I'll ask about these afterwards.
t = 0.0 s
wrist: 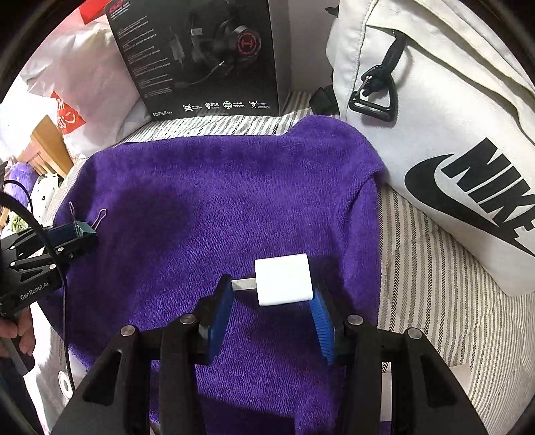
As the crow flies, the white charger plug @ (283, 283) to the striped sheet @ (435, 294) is 12.1cm.
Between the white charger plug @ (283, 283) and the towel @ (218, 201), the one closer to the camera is the white charger plug.
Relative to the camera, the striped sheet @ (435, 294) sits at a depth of 11.4cm.
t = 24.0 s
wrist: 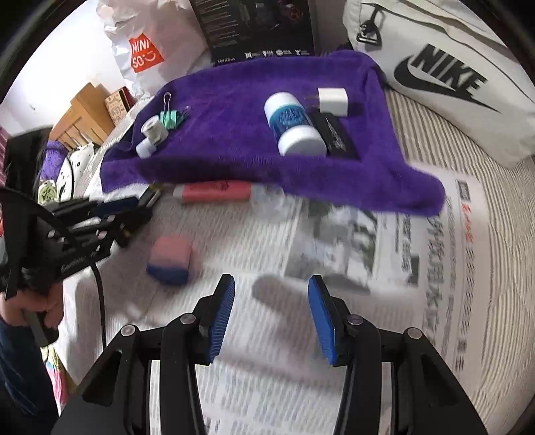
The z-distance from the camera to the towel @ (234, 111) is 22.4cm.
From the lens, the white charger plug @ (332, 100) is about 16.7cm away.
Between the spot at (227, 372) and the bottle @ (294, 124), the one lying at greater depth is the bottle @ (294, 124).
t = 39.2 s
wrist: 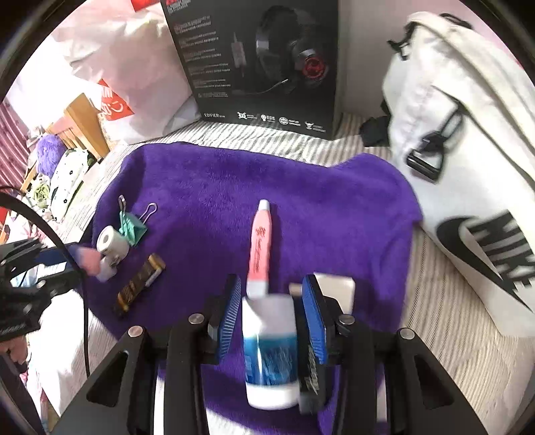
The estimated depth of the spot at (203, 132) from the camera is 28.3cm.
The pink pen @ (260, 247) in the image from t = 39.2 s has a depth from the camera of 16.5cm.
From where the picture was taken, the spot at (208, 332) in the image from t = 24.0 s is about 6.7cm away.
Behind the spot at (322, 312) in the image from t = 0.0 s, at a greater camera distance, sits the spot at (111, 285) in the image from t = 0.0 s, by 5.2cm.
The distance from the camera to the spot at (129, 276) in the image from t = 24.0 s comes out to 15.9cm.
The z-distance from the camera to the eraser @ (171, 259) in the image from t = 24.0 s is 13.9cm.
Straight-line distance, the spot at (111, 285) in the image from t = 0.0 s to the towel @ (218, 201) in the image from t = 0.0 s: 12.5cm.
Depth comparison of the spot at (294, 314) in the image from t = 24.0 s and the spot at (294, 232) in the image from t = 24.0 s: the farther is the spot at (294, 232) in the image from t = 24.0 s.
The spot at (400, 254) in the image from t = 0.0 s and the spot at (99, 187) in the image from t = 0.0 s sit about 33.5cm from each other.
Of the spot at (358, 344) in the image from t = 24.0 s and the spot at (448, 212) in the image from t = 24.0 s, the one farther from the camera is the spot at (448, 212) in the image from t = 24.0 s.
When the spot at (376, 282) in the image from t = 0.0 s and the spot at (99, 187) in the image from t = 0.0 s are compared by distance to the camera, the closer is the spot at (376, 282) in the image from t = 0.0 s.
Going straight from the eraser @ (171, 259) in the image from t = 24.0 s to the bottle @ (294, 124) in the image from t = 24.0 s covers 13.8cm.
